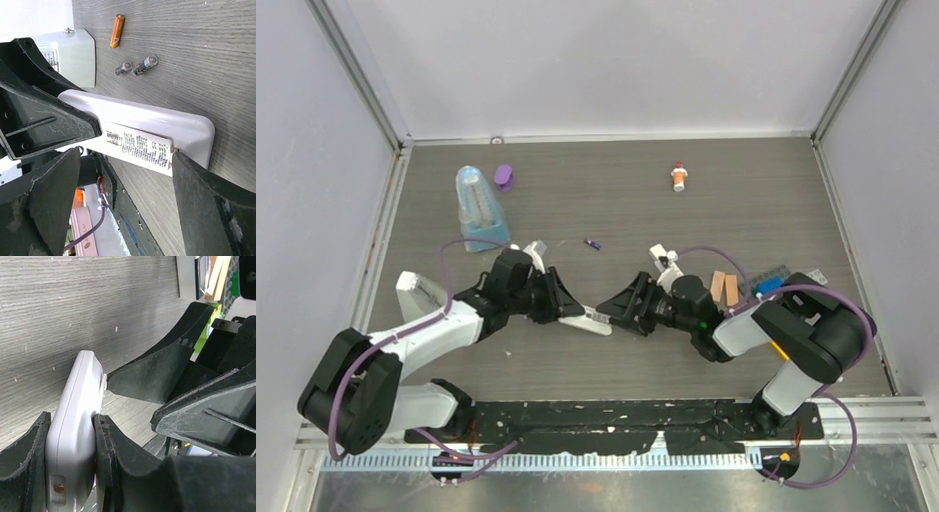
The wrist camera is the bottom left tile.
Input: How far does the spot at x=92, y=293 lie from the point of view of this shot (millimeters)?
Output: 205
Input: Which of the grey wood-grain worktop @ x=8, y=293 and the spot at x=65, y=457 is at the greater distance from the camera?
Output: grey wood-grain worktop @ x=8, y=293
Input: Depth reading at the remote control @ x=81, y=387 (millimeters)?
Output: 133
